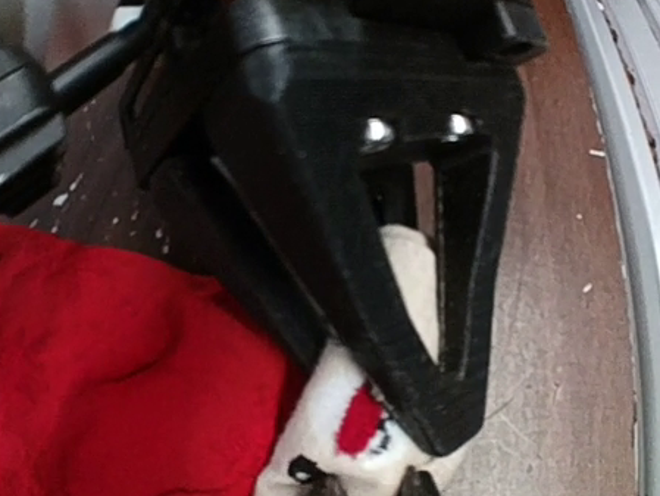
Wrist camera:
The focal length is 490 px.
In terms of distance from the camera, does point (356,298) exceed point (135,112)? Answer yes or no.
No
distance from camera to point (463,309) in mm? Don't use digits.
Ninety-two millimetres
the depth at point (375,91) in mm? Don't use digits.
Seventy-one millimetres
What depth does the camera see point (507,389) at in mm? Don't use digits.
One hundred nineteen millimetres
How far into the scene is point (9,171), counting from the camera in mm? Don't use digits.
Fifty-four millimetres
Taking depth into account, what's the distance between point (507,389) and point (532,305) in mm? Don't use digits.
Twenty-six millimetres
